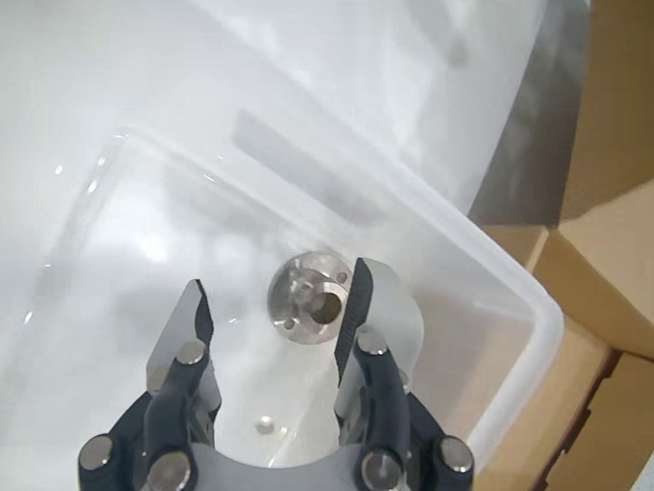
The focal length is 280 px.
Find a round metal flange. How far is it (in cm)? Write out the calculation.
Position in the image: (306, 299)
Edges: (296, 342), (318, 252)
Apparent size = √((318 − 296)² + (342 − 252)²) = 93 px
Physical size ≈ 6.1 cm
Distance from the camera = focal length × physical size ÷ apparent size = 280 × 6.1 ÷ 93 = 18.4 cm
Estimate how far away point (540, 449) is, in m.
0.292
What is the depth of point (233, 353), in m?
0.179
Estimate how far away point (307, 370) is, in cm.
19.4
